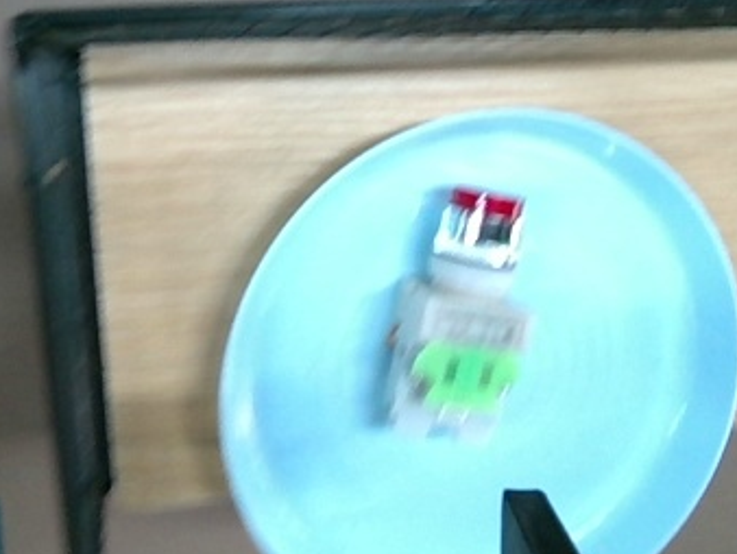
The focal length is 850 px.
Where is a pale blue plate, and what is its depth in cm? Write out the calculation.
Position in the image: (378, 522)
Endpoints: (234, 496), (724, 251)
Size in the image = sqrt((724 - 234)**2 + (496 - 251)**2) = 548 px
Physical size ~ 18.9 cm
Distance from the camera = focal length * physical size / size in the image = 850 * 18.9 / 548 = 29.3 cm
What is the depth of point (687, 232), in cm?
29.7
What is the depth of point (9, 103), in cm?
40.6
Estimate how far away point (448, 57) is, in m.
0.283
